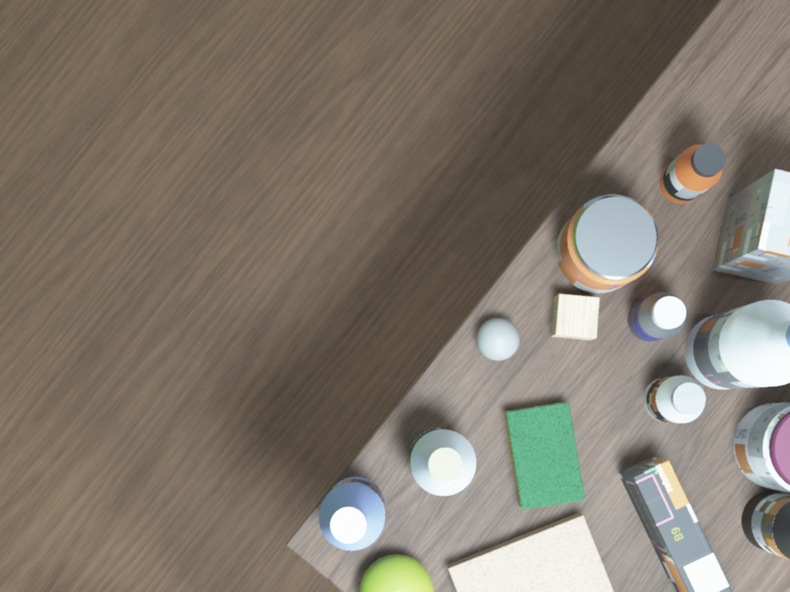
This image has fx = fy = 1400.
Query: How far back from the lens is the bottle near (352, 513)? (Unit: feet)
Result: around 3.9 ft
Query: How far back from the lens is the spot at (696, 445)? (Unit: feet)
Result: around 4.6 ft
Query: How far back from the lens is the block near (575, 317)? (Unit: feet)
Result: around 4.5 ft
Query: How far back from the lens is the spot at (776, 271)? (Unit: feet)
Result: around 4.4 ft
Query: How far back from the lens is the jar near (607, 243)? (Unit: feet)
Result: around 4.3 ft
